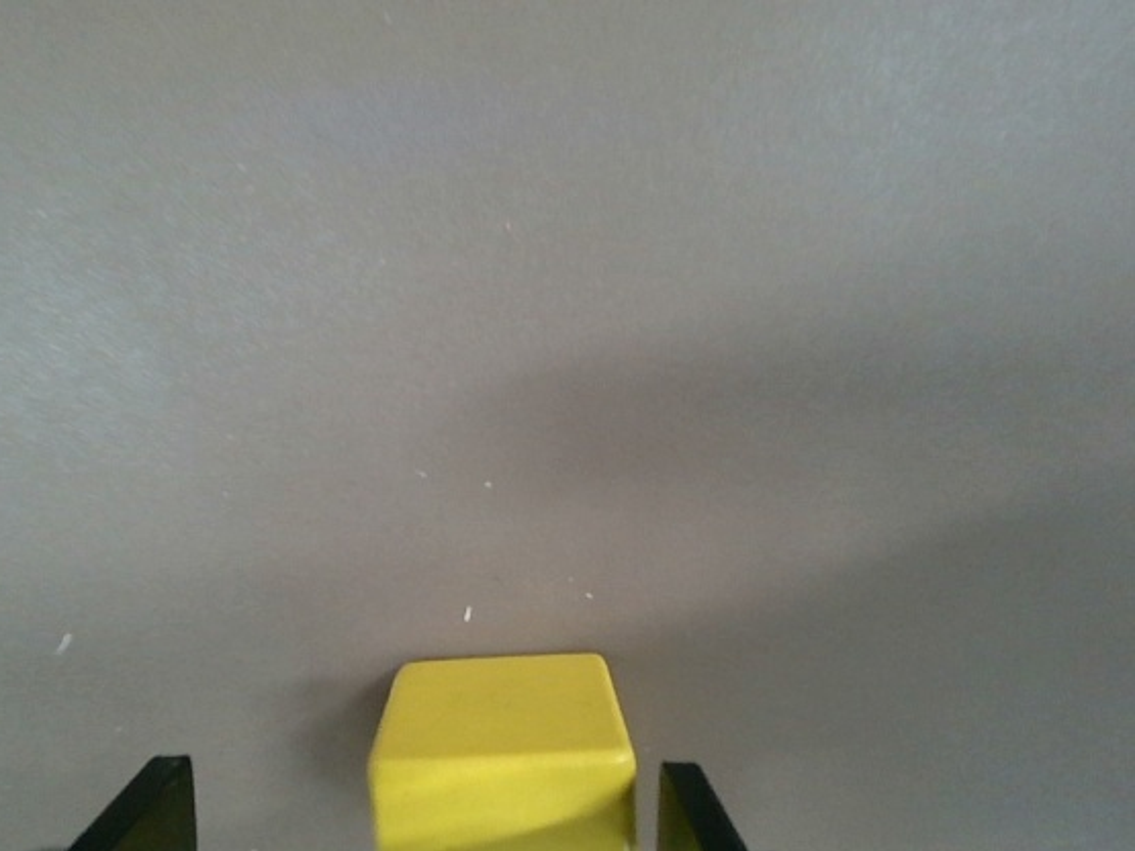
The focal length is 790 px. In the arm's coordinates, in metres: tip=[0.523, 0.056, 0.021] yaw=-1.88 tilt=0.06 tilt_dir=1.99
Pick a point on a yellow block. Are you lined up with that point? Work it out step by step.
Yellow block: pixel (502, 819)
Going straight down, the gripper lands at: (433, 782)
Error right in the picture ≈ 0.015 m
Error up in the picture ≈ 0.003 m
Picture right, in the arm's axes = (cos(yaw), sin(yaw)) = (cos(-1.88), sin(-1.88)) = (-0.304, -0.953)
Picture up, in the arm's axes = (-sin(yaw), cos(yaw)) = (0.953, -0.304)
Move = error right * picture right + error up * picture up = 0.015 * (-0.304, -0.953) + 0.003 * (0.953, -0.304) = (-0.002, -0.015) m
New position = tip + move = (0.523, 0.056) + (-0.002, -0.015) = (0.521, 0.041) m
Distance to move = sqrt((-0.002)^2 + (-0.015)^2) = 0.015 m
Lined up (within 0.02 m)? 0.015 < 0.02, so yes
